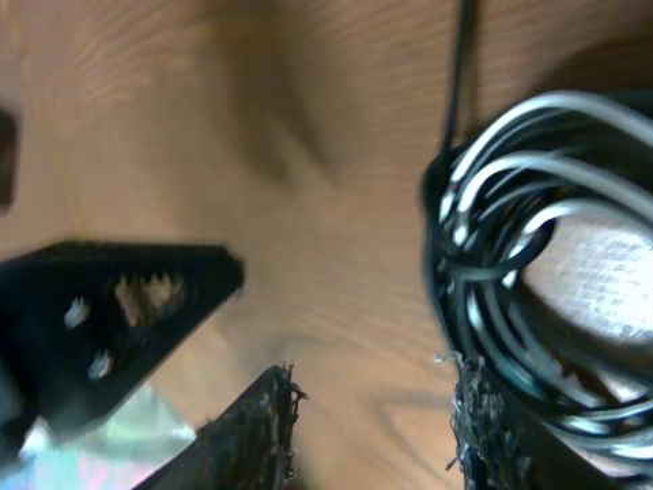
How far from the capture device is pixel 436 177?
0.520ft

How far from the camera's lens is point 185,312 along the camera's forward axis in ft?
0.59

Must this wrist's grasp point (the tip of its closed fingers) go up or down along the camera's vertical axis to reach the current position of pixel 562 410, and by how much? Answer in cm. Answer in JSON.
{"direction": "down", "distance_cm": 2.1}

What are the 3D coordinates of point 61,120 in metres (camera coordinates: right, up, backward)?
(-0.407, 0.193, -0.714)

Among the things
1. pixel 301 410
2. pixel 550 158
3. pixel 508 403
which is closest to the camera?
pixel 508 403

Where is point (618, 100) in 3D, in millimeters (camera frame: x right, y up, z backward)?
(76, 38, -108)

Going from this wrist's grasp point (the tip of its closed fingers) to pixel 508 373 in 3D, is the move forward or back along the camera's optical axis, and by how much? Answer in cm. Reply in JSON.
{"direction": "forward", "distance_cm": 5.9}

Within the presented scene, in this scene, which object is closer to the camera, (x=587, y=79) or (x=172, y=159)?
(x=587, y=79)

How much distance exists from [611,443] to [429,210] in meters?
0.10

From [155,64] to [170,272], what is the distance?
25.0cm

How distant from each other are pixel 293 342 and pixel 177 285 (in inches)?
5.95

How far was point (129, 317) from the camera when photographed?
173mm

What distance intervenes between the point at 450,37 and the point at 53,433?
0.19 m

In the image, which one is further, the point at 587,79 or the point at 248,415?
the point at 587,79

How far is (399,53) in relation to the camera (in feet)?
0.55

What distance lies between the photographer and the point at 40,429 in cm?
15.9

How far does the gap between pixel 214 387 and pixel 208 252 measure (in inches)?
14.50

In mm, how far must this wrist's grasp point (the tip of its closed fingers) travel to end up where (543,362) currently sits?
85

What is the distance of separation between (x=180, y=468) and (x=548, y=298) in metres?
0.13

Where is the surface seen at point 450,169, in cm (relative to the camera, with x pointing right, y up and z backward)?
(4.4, 2.7, -15.3)

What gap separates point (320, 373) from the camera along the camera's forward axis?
0.30 meters

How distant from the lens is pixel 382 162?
0.635 ft

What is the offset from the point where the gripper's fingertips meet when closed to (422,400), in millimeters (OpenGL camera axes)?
(41, -45, -128)

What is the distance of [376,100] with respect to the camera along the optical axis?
0.18m

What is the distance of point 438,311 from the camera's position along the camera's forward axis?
0.17 meters

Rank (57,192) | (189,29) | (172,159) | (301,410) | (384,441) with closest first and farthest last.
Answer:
(384,441) → (189,29) → (301,410) → (172,159) → (57,192)

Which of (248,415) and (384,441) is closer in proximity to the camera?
(248,415)
